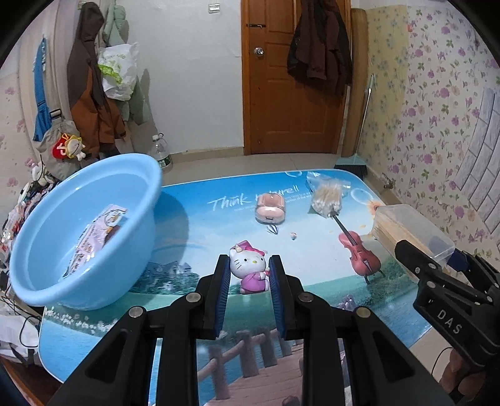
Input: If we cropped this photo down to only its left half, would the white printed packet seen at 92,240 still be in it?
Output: Yes
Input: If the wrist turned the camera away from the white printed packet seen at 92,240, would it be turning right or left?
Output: Right
